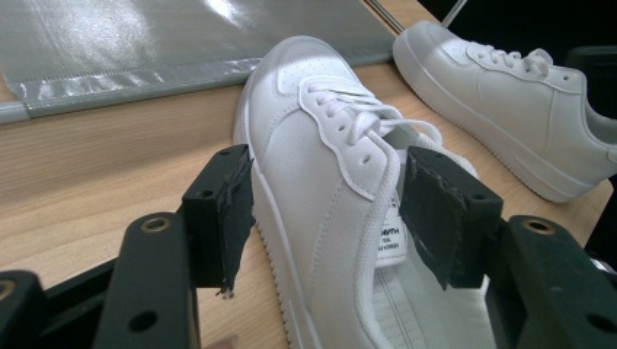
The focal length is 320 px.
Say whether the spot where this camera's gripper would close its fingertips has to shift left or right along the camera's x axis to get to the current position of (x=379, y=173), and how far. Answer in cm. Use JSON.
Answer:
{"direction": "right", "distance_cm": 2.1}

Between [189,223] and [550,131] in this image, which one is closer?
[189,223]

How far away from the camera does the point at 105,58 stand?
0.233 m

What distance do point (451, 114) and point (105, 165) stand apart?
1.139ft

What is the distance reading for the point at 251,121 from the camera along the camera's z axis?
21.3 centimetres

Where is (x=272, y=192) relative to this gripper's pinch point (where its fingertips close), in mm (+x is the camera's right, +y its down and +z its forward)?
(-26, 15, 77)

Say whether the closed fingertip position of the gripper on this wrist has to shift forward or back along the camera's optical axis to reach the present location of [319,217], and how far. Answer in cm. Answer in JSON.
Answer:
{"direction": "forward", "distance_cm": 3.9}

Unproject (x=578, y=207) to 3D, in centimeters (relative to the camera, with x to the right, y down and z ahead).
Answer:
(33.5, 4.0, 38.9)

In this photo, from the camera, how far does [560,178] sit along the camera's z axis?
33.5cm

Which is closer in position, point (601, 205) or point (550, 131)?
point (550, 131)

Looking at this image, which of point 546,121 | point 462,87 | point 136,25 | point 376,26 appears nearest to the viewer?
point 136,25

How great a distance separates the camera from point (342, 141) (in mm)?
152

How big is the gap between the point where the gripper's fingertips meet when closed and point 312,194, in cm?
5.0

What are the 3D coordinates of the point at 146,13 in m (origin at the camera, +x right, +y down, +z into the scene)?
(-0.144, -0.143, 0.277)

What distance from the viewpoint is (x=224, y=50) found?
0.291 meters

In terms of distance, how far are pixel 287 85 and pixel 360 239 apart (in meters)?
0.125

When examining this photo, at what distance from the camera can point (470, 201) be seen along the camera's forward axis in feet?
0.250

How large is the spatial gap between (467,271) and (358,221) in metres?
0.050

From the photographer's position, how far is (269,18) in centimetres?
35.0

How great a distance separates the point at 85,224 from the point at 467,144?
0.372 metres

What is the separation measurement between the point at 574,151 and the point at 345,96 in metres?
0.268

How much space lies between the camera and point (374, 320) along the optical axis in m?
0.110

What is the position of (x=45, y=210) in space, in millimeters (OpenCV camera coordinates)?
(-140, 19, 167)

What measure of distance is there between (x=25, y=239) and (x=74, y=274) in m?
0.031

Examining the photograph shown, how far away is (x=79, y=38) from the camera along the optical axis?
23.4cm

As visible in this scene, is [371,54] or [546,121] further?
[371,54]

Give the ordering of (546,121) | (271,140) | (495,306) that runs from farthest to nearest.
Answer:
(546,121) > (271,140) > (495,306)
